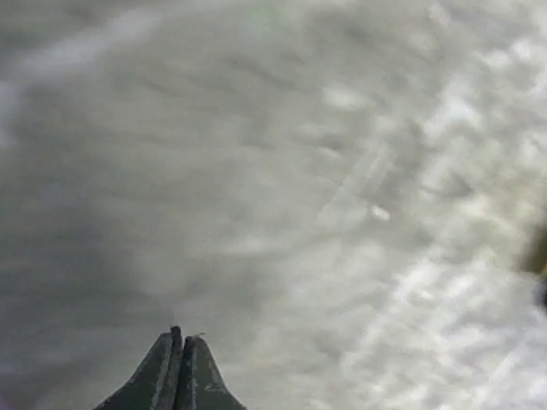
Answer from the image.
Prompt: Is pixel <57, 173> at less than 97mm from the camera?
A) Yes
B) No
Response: B

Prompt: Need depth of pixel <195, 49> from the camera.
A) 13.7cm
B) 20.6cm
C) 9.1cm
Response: A

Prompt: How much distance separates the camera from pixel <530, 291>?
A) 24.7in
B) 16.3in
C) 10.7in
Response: C

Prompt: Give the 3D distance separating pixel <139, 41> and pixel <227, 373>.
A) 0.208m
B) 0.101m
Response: B

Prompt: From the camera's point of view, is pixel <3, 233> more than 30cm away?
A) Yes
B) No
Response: B

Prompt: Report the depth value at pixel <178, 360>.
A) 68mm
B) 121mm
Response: B

